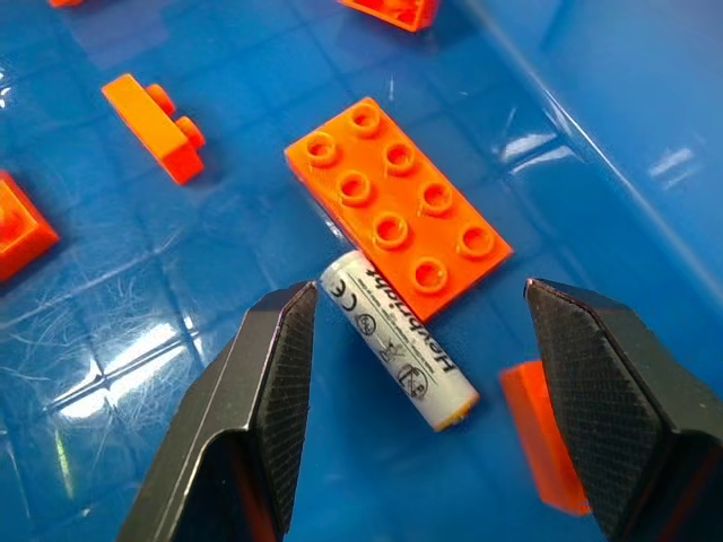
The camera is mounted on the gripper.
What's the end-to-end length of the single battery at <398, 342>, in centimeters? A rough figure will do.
5
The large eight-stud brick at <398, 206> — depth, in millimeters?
117
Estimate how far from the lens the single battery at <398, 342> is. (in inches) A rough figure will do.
4
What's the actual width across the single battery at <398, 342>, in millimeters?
13
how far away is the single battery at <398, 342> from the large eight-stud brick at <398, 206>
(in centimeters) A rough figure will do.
4
